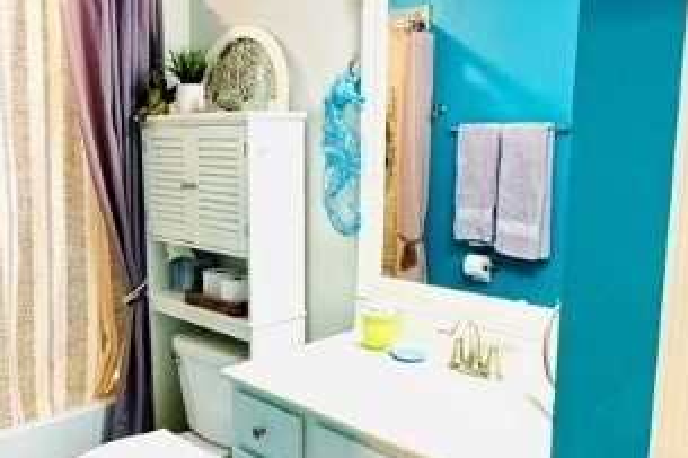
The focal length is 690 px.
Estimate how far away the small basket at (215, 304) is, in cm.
243.0
